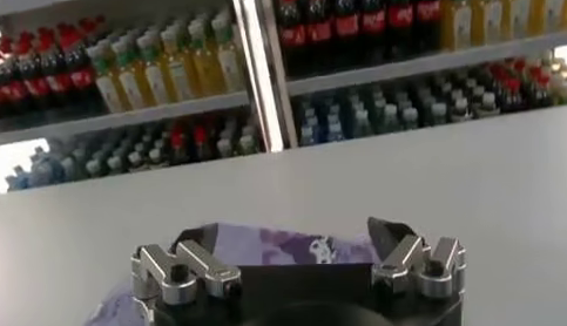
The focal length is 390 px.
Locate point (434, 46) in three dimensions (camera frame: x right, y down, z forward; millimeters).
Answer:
(410, -316, 1035)

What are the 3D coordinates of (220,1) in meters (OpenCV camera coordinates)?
(-0.219, -0.560, 1.325)

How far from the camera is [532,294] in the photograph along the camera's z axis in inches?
11.79

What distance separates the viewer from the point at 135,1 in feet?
4.311

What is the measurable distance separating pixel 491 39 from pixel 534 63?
0.920 feet

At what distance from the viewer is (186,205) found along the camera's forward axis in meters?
0.497

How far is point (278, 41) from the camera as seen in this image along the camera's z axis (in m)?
1.031

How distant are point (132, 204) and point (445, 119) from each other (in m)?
0.892

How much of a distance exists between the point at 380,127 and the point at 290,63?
31.8 cm

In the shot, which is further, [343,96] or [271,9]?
[343,96]

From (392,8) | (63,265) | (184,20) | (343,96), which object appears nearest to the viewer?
(63,265)

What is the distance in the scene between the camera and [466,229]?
0.371m

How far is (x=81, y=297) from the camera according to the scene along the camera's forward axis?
39.2cm

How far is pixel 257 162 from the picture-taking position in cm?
55.8

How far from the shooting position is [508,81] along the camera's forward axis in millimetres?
1078

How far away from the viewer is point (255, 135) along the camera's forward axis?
120.9cm

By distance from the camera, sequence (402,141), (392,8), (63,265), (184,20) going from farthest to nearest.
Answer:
(184,20) > (392,8) > (402,141) > (63,265)

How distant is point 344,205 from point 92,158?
1.114 metres

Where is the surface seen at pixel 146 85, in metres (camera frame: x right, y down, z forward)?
(-0.400, -0.228, 1.124)

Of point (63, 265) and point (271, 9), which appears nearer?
point (63, 265)

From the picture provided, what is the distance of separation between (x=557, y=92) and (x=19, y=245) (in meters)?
1.255

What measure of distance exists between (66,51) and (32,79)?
5.49 inches
